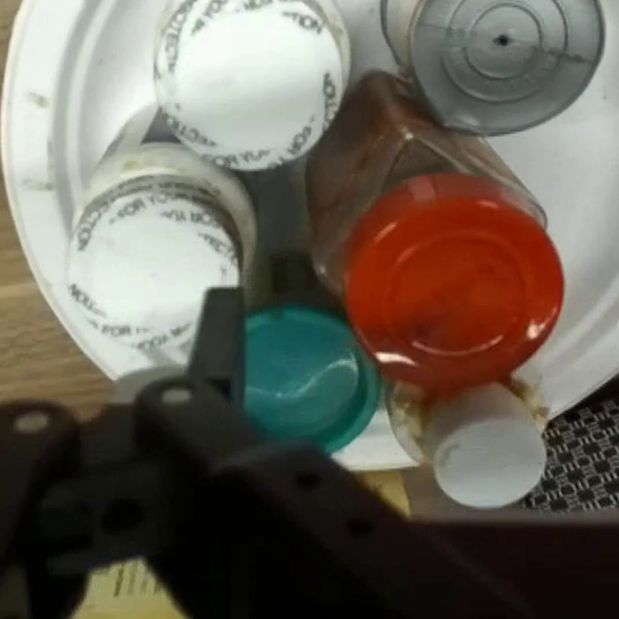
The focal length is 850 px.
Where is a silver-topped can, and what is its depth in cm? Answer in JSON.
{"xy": [493, 12], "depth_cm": 19.1}
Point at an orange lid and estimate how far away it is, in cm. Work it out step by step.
Location: (452, 280)
Edges: (345, 281), (563, 281)
Apparent size = 563 − 345 = 218 px
Actual size ≈ 4.3 cm
Depth = focal length × actual size / apparent size = 850 × 4.3 / 218 = 16.8 cm
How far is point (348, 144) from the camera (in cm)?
21.2
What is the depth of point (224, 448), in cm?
10.2
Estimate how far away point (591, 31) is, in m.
0.191
